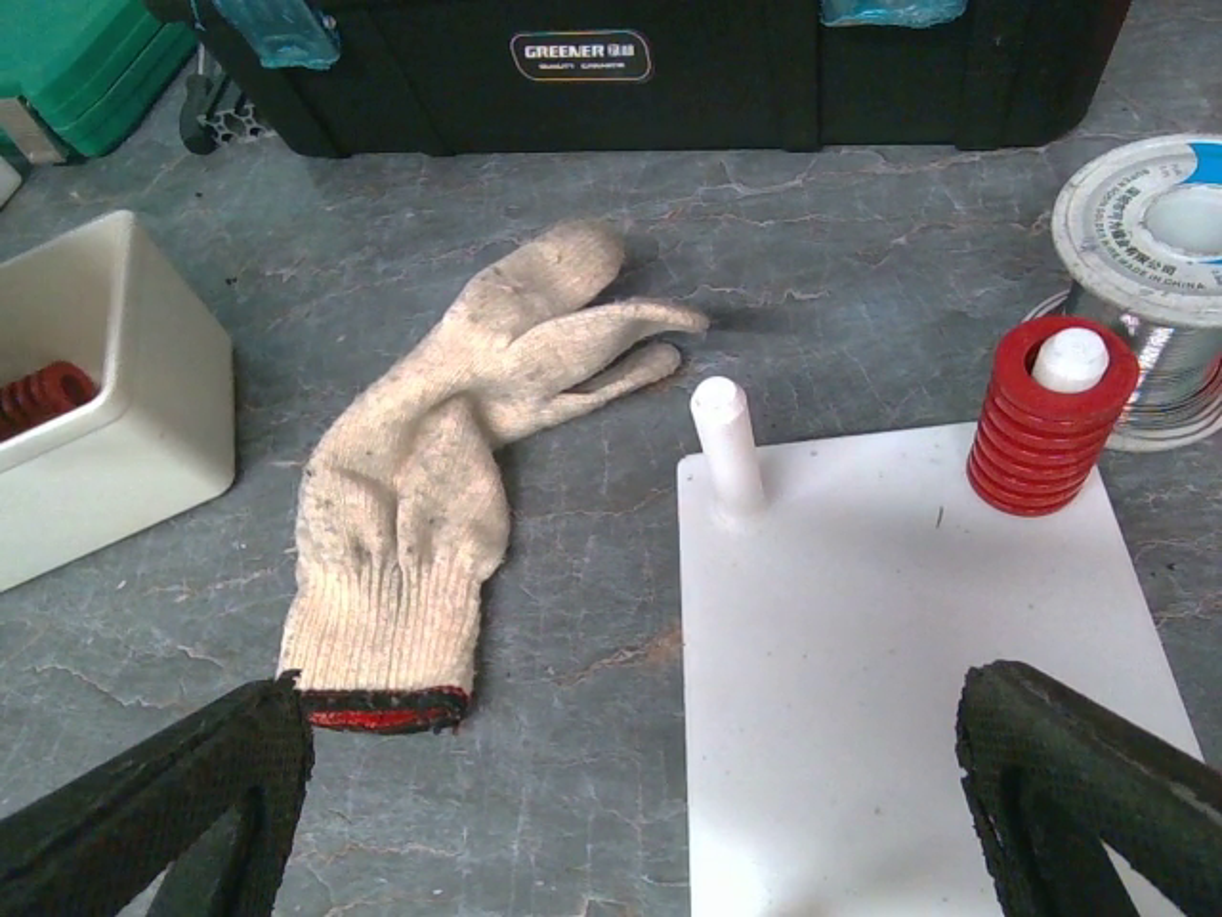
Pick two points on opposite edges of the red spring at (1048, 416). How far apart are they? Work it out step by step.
Actual size ≈ 2.9 cm
Opposite edges: (988, 386), (1104, 445)
Apparent size = sqrt((1104 - 988)^2 + (445 - 386)^2) = 130 px
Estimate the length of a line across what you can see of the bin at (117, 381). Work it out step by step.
Actual size ≈ 13.4 cm
Opposite edges: (118, 211), (118, 541)
Apparent size = 541 - 211 = 330 px
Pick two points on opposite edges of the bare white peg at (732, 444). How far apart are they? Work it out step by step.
Actual size ≈ 1.3 cm
Opposite edges: (704, 452), (754, 438)
Apparent size = sqrt((754 - 704)^2 + (452 - 438)^2) = 52 px
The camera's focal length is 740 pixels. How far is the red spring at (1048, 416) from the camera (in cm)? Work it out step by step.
Depth = focal length * actual size / apparent size = 740 * 2.9 / 130 = 16.5 cm
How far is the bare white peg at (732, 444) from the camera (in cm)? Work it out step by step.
Depth = focal length * actual size / apparent size = 740 * 1.3 / 52 = 18.5 cm
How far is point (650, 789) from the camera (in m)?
0.21
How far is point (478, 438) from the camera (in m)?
0.25
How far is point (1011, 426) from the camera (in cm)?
17.6
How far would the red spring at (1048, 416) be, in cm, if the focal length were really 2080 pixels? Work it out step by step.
Depth = focal length * actual size / apparent size = 2080 * 2.9 / 130 = 46.4 cm
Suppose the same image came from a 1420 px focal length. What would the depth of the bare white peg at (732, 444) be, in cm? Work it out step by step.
Depth = focal length * actual size / apparent size = 1420 * 1.3 / 52 = 35.5 cm
